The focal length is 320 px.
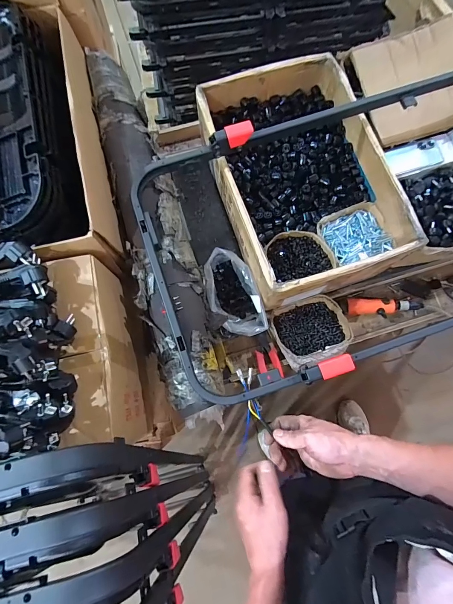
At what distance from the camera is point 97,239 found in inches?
21.88

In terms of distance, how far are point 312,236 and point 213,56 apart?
1226mm

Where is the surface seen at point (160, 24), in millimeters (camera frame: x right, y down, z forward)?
(-250, -1049, 1200)

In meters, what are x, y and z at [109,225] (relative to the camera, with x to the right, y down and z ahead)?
(-0.231, -0.150, 0.627)

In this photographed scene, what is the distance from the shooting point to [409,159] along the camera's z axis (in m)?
1.069

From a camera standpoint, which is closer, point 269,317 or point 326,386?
point 269,317

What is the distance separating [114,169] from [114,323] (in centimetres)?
33.7

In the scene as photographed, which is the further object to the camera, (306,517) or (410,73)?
(410,73)

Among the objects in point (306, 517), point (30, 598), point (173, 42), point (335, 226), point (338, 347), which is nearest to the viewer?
point (30, 598)

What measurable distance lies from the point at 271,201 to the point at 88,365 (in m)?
0.563

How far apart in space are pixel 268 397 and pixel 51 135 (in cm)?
117.6

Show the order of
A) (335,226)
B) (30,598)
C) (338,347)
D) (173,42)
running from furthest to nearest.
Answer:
1. (173,42)
2. (335,226)
3. (338,347)
4. (30,598)

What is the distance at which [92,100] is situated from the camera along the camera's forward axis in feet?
2.358

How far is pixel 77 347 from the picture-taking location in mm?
541

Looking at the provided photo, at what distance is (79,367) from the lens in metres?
0.529

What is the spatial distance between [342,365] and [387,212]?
1.409ft

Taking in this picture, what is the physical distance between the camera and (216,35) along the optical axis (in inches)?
52.09

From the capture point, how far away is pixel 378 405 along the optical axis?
53.82 inches

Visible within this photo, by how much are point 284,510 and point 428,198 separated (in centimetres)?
79.4

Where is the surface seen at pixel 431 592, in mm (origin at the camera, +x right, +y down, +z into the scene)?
(163, 232, 254)

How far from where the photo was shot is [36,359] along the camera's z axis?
44.0cm

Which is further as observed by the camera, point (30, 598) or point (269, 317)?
point (269, 317)

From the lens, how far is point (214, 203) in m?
0.877
